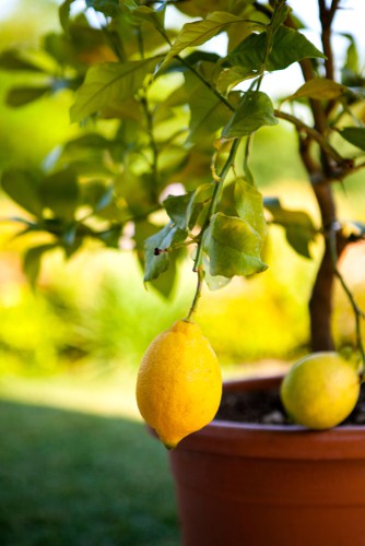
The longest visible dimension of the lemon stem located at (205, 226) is 12.6 centimetres.
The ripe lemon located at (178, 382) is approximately 5.9 centimetres in width.
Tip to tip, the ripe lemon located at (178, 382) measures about 8.9 centimetres.
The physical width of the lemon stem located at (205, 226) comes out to 0.3 centimetres.
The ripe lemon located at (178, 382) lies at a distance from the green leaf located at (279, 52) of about 24.5 centimetres.
